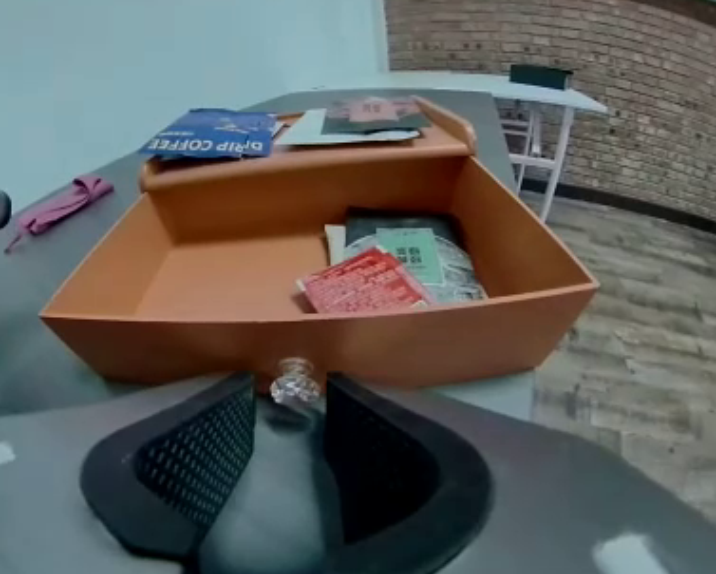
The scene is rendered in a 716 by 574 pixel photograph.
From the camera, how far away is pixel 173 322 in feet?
0.342

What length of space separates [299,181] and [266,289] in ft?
0.254

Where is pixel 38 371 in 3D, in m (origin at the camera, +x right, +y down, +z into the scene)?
(-0.221, 0.074, 0.127)

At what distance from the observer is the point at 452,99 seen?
631mm

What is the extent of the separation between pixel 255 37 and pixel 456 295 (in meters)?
1.090

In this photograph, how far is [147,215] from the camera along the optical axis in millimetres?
166

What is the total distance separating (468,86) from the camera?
2.799 feet

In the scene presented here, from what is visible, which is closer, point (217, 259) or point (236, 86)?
point (217, 259)

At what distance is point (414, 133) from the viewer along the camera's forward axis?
0.181 m

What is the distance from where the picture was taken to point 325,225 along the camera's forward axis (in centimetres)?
21.2

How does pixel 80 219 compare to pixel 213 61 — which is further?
pixel 213 61

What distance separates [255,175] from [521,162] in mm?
1065

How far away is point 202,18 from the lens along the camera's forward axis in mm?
509

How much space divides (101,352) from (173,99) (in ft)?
2.551

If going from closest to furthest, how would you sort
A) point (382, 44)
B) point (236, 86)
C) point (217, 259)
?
point (217, 259) → point (236, 86) → point (382, 44)

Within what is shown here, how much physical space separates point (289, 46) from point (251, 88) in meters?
0.308

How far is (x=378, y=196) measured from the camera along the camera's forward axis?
0.200m

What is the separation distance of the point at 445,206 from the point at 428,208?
13 millimetres

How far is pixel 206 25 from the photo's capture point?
532 mm

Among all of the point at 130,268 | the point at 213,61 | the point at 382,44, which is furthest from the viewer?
the point at 382,44

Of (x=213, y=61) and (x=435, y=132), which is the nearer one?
(x=435, y=132)

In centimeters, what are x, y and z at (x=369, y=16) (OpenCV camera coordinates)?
(14.2, -145.3, 116.8)

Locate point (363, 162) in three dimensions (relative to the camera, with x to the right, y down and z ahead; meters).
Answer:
(0.006, -0.081, 0.178)
